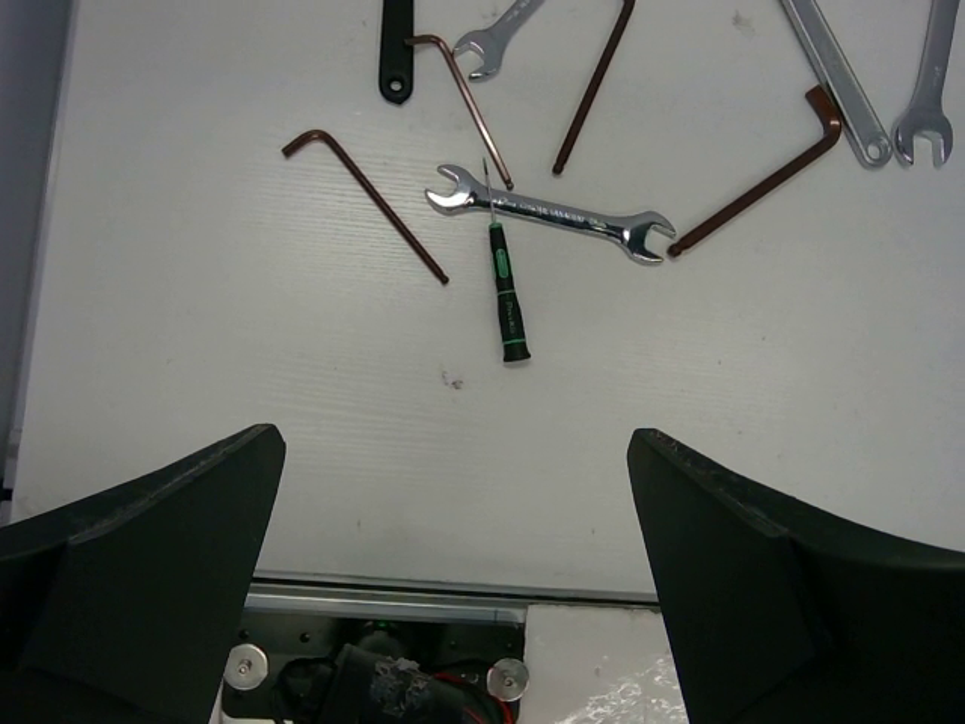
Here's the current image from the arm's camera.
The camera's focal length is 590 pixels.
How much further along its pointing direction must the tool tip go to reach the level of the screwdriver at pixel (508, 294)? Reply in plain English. The along-axis distance from the fingertips to the screwdriver at pixel (508, 294) works out to 0.218 meters.
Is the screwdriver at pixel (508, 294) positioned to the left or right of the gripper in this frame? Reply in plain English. The lateral correction needed for the screwdriver at pixel (508, 294) is to the right.
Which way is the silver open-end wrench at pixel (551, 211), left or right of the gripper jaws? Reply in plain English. The side of the gripper that the silver open-end wrench at pixel (551, 211) is on is the right.
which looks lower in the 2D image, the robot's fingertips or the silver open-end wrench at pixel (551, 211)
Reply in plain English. In the 2D image, the robot's fingertips appear lower than the silver open-end wrench at pixel (551, 211).
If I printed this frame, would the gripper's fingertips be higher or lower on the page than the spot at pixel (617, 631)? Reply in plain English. The gripper's fingertips are higher in the frame.
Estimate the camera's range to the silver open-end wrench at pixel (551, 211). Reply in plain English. The silver open-end wrench at pixel (551, 211) is at a depth of 0.424 meters.
